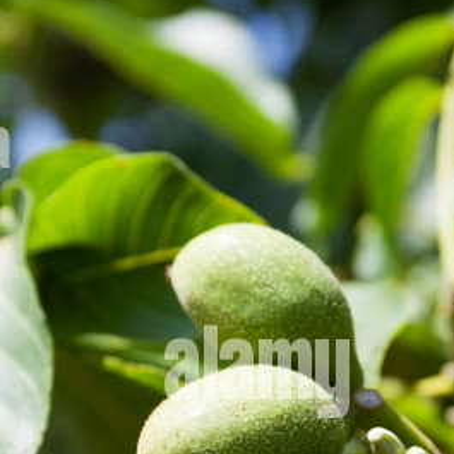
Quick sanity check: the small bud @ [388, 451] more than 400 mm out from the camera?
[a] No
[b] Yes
a
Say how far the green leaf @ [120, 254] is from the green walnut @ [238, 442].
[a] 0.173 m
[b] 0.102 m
b
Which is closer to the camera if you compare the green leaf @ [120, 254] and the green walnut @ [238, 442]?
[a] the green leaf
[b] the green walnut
b
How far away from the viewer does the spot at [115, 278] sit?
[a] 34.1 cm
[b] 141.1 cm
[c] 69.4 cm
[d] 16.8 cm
a
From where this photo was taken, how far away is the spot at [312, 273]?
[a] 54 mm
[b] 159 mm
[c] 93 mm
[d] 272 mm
d
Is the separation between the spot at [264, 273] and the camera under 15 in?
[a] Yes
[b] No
a
